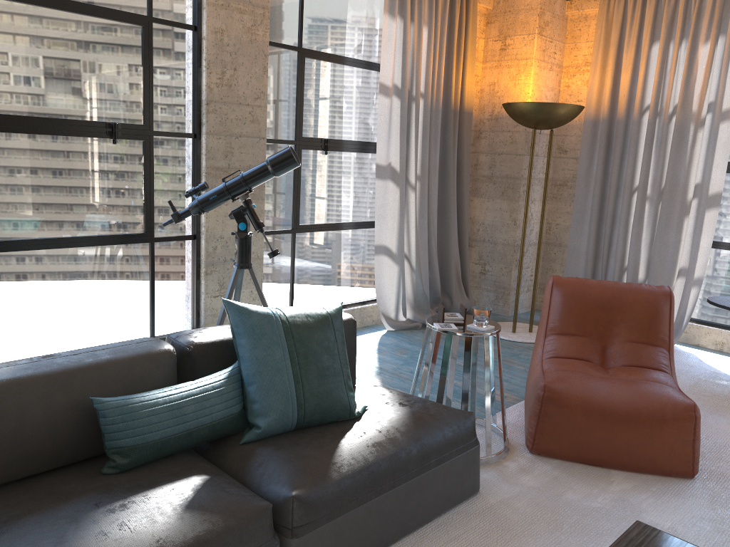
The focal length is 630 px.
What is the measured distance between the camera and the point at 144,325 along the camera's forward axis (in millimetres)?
3835

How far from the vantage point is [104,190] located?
352 cm

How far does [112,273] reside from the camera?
3.64 metres

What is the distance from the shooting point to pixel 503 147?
18.4ft

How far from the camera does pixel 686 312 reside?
495 cm

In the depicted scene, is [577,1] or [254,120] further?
[577,1]

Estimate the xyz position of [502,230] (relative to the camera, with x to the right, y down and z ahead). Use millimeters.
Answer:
(1245, -389, 5708)

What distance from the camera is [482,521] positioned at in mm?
2455

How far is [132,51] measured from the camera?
3507mm

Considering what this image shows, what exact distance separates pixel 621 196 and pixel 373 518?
406cm

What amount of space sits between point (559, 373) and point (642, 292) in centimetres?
72

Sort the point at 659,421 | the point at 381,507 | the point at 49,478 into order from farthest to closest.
the point at 659,421, the point at 381,507, the point at 49,478

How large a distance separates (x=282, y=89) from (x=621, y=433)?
2967 millimetres

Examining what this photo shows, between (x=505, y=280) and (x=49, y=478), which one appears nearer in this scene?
(x=49, y=478)

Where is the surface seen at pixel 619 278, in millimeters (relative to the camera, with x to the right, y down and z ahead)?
(2113, 44, 5242)

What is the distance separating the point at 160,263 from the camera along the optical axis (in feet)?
12.6

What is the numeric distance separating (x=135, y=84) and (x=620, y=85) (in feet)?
12.4

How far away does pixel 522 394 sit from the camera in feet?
12.6

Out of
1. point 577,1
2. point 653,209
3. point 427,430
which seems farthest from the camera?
point 577,1

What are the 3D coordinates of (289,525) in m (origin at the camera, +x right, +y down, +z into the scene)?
(-0.23, 0.77, 1.93)

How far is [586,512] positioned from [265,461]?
1.36 m

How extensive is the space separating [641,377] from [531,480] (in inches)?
33.7

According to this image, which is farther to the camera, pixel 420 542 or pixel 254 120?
pixel 254 120
